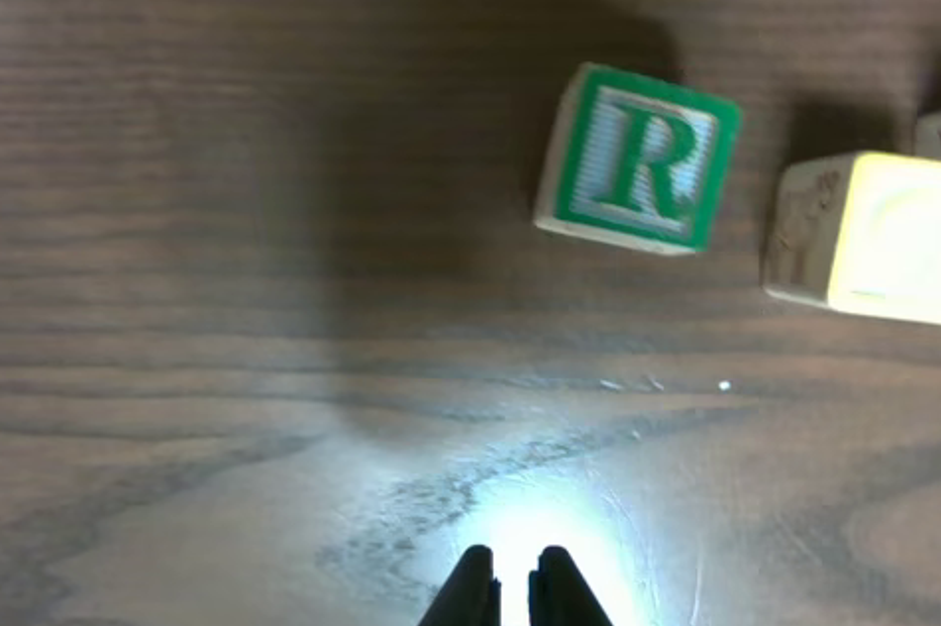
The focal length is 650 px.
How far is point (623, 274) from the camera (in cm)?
15.0
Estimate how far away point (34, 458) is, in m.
0.15
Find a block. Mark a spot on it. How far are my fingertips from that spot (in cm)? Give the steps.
Where the fingertips would meet: at (502, 583), depth ≈ 9.5 cm
Block: at (644, 133), depth ≈ 11.5 cm
Ahead = object depth − fingertip depth = 11.5 − 9.5 = 2.0 cm
Right of the fingertips ≈ 2.5 cm
Down from the fingertips ≈ -7.4 cm
Total distance = √(ahead² + right² + down²) = √(2.0² + 2.5² + (-7.4)²) = 8.1 cm
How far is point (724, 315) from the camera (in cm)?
15.4
